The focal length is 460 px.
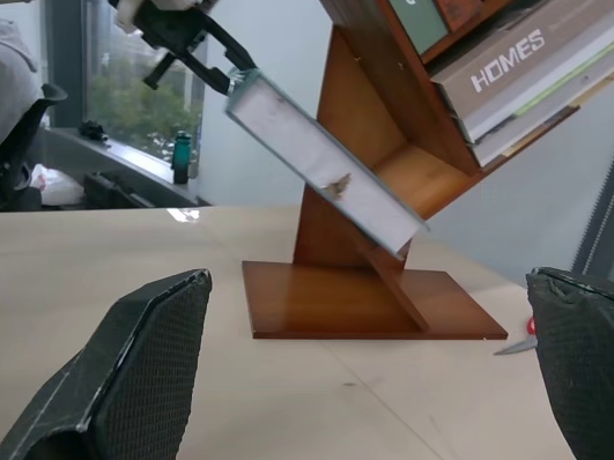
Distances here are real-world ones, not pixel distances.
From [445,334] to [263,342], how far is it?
0.626 ft

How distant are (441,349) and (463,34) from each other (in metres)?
0.288

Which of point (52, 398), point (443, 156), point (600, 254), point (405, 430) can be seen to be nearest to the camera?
point (52, 398)

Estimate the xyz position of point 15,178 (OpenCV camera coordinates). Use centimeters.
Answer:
(-71.5, -12.6, 112.7)

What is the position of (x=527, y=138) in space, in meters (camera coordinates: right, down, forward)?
(0.196, -0.082, 0.392)

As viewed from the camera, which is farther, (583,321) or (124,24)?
(124,24)

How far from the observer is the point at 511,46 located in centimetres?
35.9

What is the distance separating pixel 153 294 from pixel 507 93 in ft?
1.217

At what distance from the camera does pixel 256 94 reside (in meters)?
0.326

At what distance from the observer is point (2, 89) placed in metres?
1.006

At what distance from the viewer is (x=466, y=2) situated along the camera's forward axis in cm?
34.8

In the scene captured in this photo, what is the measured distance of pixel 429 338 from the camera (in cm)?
45.4

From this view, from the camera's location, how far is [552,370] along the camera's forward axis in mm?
87

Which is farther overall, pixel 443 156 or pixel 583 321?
pixel 443 156

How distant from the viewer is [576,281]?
82mm

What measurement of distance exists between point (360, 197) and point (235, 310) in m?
0.176

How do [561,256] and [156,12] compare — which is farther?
[561,256]

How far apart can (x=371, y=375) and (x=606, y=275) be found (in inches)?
18.16

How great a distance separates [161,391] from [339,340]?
0.359m

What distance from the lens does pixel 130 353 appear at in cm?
6.7

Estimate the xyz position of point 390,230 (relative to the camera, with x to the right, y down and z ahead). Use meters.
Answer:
(0.071, 0.001, 0.381)

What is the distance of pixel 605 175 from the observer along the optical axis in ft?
2.052

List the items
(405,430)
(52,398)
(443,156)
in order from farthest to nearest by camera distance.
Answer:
(443,156), (405,430), (52,398)
